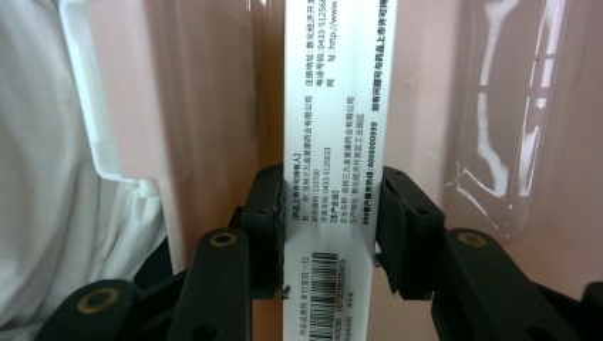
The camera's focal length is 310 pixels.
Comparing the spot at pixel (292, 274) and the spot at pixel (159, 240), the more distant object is the spot at pixel (159, 240).
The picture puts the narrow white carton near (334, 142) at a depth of 0.079 m.
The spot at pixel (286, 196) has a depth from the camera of 0.084 m.
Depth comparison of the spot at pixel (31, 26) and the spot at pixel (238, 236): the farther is the spot at pixel (31, 26).
